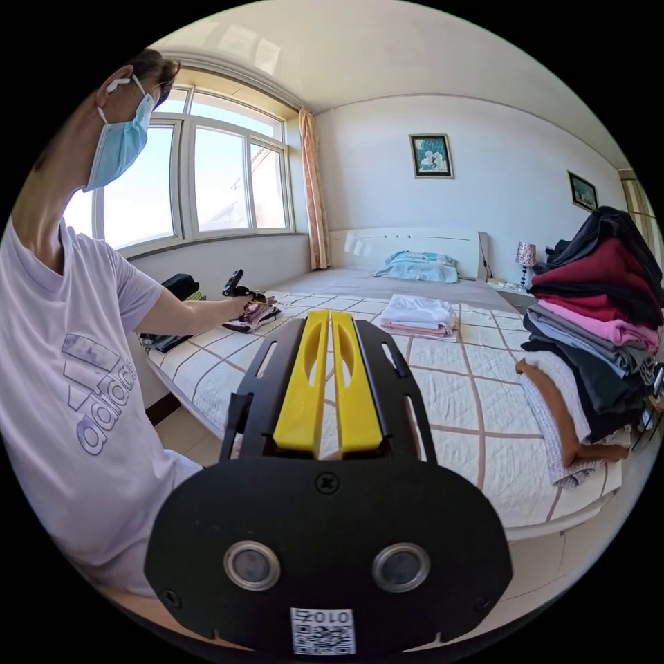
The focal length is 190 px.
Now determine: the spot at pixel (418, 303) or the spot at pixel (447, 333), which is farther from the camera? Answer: The spot at pixel (418, 303)
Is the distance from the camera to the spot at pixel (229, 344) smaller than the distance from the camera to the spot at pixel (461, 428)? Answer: Nope
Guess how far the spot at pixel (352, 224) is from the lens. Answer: ~281.7 centimeters
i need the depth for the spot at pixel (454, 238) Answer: ~220.5 centimeters
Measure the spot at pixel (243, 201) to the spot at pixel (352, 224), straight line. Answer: ~170.3 centimeters
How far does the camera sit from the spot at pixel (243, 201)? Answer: ~198.9 centimeters
